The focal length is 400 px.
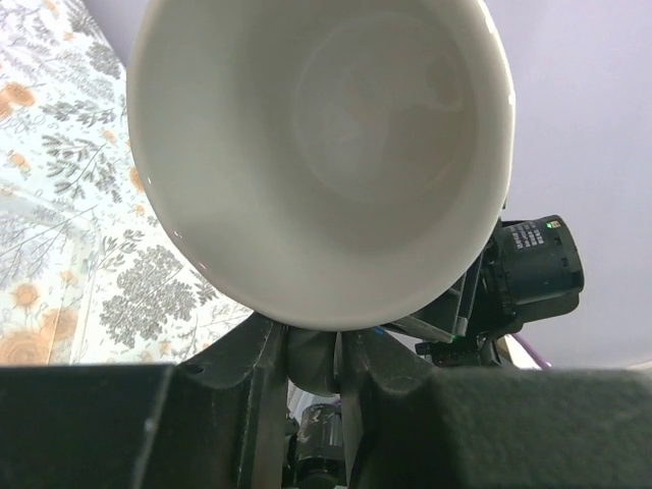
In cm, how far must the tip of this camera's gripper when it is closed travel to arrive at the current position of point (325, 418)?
36.0

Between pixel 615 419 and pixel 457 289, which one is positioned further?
pixel 457 289

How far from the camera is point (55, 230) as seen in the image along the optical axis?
1.334 feet

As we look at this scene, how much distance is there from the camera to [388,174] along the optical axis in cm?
13.0

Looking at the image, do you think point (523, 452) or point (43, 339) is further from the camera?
point (43, 339)

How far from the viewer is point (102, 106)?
538 mm

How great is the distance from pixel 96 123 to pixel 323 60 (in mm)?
497

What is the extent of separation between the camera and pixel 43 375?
0.033 m

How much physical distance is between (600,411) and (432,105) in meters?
0.100

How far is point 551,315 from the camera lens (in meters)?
0.289

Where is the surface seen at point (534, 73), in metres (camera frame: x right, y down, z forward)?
(0.287, -0.231, 0.524)

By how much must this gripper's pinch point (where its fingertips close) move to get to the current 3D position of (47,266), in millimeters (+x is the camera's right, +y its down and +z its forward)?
(-262, 0, 235)

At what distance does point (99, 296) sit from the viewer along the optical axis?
0.419 meters

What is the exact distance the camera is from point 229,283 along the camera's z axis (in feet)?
0.339

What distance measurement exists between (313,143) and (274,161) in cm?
1.5

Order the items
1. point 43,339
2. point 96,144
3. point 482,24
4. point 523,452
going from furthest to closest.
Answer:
point 96,144 → point 43,339 → point 482,24 → point 523,452

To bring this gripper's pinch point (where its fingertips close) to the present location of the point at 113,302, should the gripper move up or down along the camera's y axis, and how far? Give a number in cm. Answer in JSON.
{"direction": "down", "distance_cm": 4.0}

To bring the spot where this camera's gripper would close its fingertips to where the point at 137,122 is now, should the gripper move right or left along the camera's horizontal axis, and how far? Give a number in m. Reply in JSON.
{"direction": "left", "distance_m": 0.043}

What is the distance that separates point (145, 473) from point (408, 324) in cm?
15.0

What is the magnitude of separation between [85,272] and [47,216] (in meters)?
0.068

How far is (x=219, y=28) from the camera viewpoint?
0.106m

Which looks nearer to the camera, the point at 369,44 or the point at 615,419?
the point at 615,419

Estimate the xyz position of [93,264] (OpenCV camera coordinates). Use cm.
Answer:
(-24.3, 1.7, 42.9)

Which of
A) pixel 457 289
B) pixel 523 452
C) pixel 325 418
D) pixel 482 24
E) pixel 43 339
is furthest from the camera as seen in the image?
pixel 325 418

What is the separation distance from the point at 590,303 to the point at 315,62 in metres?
0.690

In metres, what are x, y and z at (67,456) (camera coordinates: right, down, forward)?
(-0.019, 0.015, 0.029)

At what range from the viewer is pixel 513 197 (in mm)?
596
